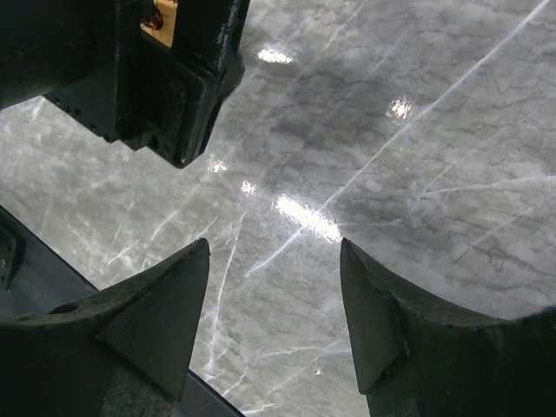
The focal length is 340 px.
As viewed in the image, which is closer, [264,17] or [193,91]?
[193,91]

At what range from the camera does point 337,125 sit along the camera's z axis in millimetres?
218

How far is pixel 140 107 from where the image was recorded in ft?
0.476

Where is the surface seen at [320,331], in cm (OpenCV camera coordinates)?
(2.4, 8.6, 23.4)

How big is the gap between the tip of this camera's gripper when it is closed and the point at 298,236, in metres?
0.088

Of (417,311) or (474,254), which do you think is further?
(474,254)

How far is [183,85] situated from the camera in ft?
0.421

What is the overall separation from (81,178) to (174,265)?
10.93 inches

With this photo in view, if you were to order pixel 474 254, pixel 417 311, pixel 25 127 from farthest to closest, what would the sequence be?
pixel 25 127 → pixel 474 254 → pixel 417 311

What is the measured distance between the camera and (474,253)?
0.190 meters

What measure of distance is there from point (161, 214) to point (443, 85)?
9.05 inches

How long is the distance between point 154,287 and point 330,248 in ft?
0.491

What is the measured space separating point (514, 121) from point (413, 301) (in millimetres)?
147

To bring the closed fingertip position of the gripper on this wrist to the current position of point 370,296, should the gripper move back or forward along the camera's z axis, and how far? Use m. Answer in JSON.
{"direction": "back", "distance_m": 0.055}

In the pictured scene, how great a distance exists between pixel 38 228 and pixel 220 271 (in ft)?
0.793

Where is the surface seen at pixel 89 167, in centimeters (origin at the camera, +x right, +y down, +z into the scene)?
(-18.7, -3.8, 32.4)

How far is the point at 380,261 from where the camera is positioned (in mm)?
213

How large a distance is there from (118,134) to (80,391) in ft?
0.323

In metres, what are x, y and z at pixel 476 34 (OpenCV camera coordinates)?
(0.103, -0.093, 0.182)

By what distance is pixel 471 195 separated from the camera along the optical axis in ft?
0.619

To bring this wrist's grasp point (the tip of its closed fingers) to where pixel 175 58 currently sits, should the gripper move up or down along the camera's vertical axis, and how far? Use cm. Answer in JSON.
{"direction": "up", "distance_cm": 7.2}

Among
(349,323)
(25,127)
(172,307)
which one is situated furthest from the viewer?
(25,127)

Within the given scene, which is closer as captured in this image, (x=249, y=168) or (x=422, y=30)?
(x=422, y=30)

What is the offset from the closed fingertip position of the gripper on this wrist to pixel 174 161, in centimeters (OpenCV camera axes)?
(-4.5, -3.9, 0.6)

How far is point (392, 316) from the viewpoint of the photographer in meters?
0.075

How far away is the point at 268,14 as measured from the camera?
0.233 metres

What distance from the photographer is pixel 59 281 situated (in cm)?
35.5
